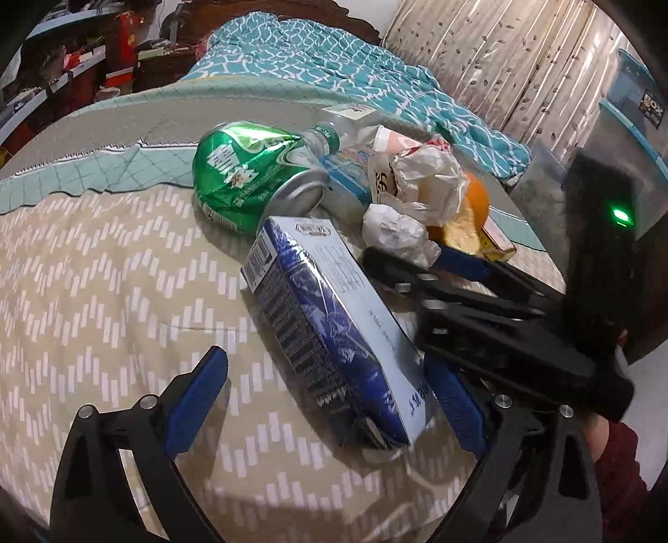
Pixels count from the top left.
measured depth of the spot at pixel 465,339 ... 86 mm
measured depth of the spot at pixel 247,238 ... 179 mm
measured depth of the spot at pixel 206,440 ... 103 mm
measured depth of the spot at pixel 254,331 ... 145 mm
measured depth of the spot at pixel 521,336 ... 75 mm
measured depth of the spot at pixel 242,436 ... 111 mm
